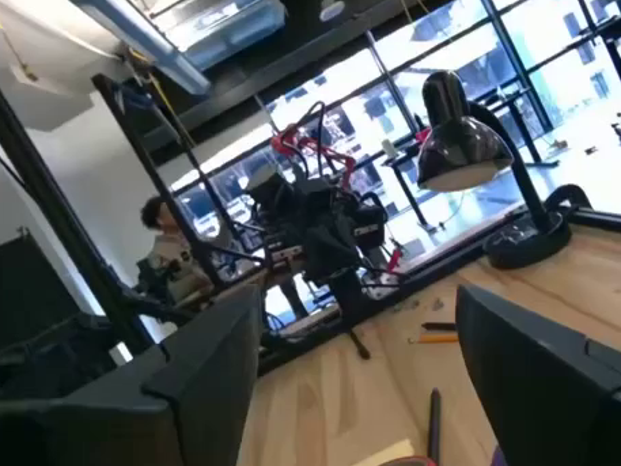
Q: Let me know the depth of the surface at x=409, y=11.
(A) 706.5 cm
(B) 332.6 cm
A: (B)
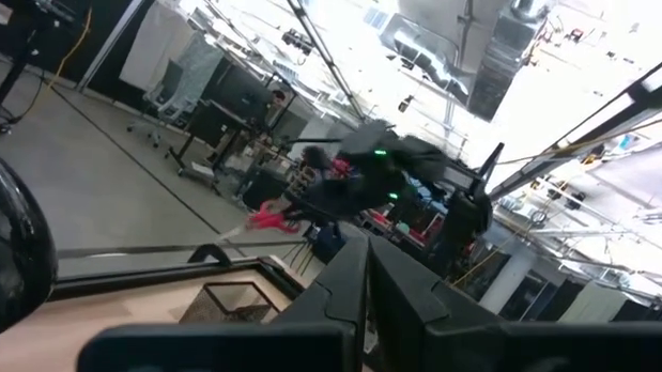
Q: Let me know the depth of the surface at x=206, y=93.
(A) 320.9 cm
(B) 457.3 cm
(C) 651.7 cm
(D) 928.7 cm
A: (B)
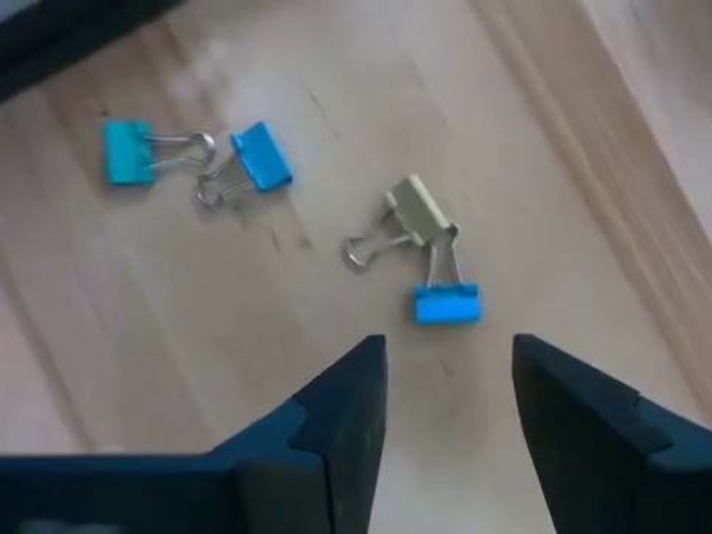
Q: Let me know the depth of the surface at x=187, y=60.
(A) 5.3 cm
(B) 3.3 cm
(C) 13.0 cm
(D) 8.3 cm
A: (C)
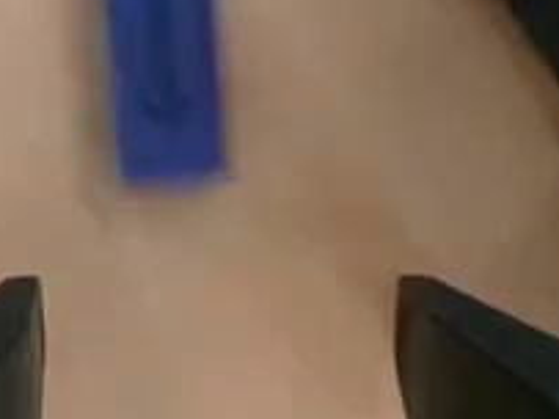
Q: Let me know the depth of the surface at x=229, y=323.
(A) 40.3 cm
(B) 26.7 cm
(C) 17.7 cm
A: (C)
